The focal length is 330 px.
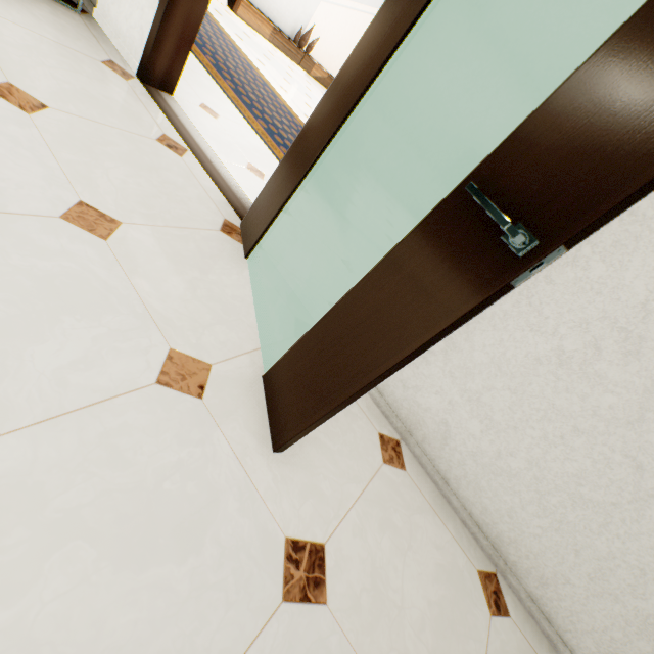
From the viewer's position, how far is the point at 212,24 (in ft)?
16.9

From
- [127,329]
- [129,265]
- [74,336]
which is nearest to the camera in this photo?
[74,336]

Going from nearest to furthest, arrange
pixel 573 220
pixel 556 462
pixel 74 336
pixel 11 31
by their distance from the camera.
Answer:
pixel 573 220
pixel 74 336
pixel 556 462
pixel 11 31

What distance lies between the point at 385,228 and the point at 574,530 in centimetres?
159

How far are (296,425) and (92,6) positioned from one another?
350 cm

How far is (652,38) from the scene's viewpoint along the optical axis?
615 millimetres

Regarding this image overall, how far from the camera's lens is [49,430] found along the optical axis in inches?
32.4

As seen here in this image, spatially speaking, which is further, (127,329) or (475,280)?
(127,329)

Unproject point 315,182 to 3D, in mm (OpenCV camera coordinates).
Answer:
(-63, -781, 1767)

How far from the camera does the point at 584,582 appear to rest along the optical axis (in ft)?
4.69

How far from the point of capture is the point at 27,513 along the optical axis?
2.34ft

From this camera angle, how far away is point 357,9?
381 inches

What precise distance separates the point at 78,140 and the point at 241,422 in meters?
1.54

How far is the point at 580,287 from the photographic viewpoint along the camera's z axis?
4.11 feet

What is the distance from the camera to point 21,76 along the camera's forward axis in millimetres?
1561

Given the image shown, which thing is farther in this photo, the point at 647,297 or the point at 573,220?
the point at 647,297

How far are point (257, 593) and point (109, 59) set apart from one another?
316 cm

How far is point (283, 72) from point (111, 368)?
8.21 meters

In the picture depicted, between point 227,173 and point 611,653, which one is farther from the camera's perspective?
point 227,173

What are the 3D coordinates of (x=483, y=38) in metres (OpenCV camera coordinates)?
(0.61, -1.12, 1.27)

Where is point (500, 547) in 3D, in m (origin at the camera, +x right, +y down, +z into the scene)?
(0.85, 1.07, 1.60)

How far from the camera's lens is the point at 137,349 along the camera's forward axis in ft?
3.62

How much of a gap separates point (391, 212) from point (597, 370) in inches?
42.5
